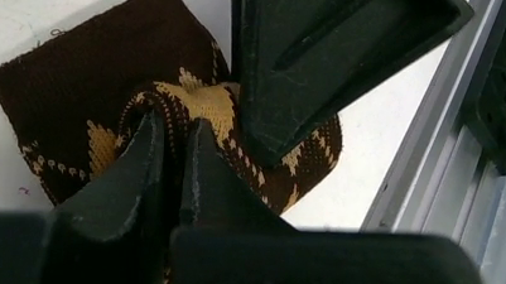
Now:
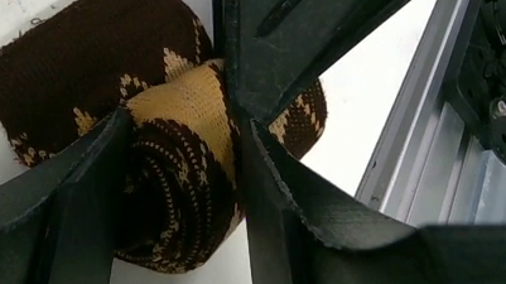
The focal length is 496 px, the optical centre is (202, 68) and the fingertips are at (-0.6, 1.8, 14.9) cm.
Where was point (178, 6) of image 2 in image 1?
[196, 28]
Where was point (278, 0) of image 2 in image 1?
[299, 33]
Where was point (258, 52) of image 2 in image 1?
[275, 85]
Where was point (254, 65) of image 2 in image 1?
[270, 97]
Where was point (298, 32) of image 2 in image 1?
[318, 66]
